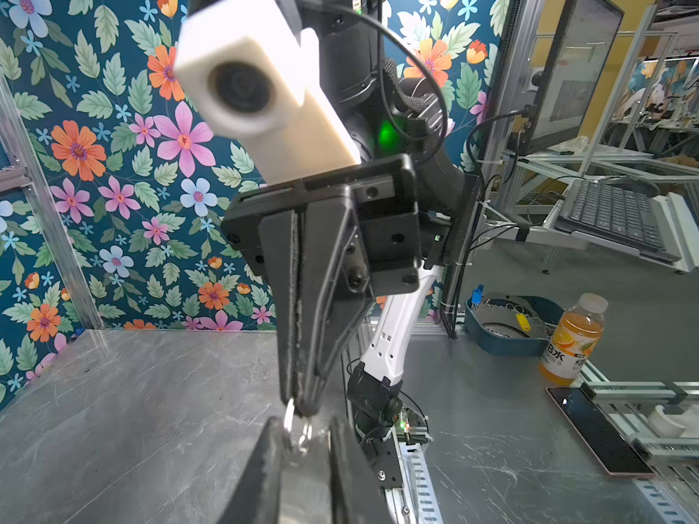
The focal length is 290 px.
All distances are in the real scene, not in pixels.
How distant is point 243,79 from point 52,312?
93.2 cm

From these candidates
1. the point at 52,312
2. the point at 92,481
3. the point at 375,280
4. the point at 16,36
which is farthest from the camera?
the point at 52,312

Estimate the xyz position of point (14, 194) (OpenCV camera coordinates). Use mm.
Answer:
(-750, -142, 552)

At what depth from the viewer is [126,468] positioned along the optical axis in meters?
0.454

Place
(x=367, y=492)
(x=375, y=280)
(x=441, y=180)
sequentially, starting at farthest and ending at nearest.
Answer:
1. (x=441, y=180)
2. (x=375, y=280)
3. (x=367, y=492)

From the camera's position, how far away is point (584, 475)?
21.98 inches

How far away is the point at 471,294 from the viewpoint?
0.873 metres

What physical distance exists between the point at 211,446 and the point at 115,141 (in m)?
0.632

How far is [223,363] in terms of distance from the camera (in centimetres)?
67.1

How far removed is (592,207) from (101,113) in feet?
3.177

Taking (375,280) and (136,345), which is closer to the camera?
(375,280)

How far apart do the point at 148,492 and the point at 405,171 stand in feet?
1.982

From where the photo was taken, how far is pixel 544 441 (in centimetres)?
60.1

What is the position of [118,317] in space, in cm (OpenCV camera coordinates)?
(-68.6, 15.4, 77.7)

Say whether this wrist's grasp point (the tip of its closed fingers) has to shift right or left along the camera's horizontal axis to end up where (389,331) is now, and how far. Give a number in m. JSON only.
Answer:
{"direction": "right", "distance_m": 0.075}

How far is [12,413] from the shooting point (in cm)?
50.1

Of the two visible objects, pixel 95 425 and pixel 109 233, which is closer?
pixel 95 425

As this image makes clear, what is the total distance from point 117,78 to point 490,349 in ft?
3.303

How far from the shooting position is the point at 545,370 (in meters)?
0.727

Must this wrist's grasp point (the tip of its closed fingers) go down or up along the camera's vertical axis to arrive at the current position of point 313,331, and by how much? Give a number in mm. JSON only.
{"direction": "up", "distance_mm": 27}

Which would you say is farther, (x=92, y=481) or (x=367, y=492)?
(x=92, y=481)

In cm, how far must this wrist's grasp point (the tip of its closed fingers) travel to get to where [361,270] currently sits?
7.8

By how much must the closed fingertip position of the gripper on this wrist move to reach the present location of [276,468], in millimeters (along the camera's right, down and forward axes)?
(-4, -4, -22)

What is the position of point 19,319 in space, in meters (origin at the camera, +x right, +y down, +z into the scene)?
(-0.751, 0.123, 0.559)

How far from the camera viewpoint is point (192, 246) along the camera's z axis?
2.326 feet

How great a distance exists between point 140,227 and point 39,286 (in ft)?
0.888

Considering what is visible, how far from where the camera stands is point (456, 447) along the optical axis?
1.861 ft
